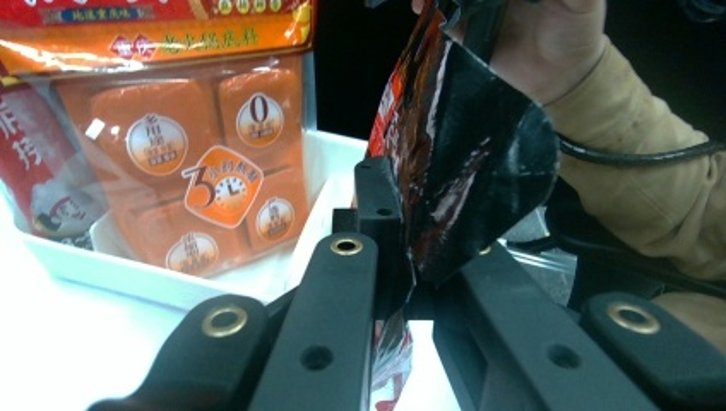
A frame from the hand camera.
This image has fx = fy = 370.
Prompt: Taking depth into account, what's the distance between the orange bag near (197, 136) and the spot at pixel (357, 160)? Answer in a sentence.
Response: The Euclidean distance from the orange bag near (197, 136) to the spot at pixel (357, 160) measures 13.5 cm.

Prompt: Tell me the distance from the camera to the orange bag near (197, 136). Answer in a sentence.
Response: From where the picture was taken, the orange bag near (197, 136) is about 23.4 cm away.

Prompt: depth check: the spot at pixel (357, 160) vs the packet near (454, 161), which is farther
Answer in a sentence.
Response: Seen from the camera, of the spot at pixel (357, 160) and the packet near (454, 161) the further one is the spot at pixel (357, 160).

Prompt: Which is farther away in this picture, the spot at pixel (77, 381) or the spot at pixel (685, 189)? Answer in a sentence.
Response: From the camera's viewpoint, the farther of the spot at pixel (77, 381) and the spot at pixel (685, 189) is the spot at pixel (685, 189).

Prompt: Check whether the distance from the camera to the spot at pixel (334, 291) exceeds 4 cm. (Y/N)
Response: Y

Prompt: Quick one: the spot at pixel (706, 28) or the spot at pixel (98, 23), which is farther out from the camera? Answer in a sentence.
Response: Comparing the spot at pixel (706, 28) and the spot at pixel (98, 23), the more distant object is the spot at pixel (706, 28).

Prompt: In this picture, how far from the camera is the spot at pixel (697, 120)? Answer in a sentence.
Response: Along the camera's viewing axis, the spot at pixel (697, 120) is 100.2 cm out.

